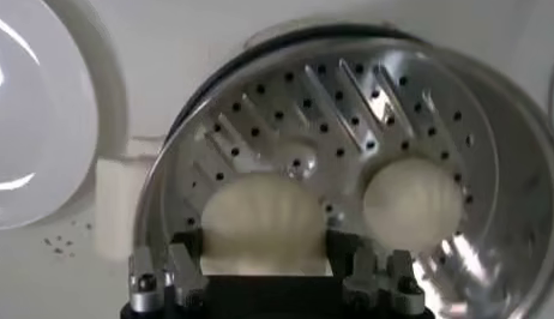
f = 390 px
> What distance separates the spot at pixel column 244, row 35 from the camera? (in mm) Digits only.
417
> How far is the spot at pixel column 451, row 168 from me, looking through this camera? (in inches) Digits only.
13.3
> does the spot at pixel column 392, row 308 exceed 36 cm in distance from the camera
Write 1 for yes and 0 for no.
0
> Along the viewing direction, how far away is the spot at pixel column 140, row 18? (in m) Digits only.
0.400
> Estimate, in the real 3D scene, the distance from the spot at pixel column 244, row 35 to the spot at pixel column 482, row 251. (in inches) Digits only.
12.1
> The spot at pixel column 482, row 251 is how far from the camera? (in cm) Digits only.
35.3
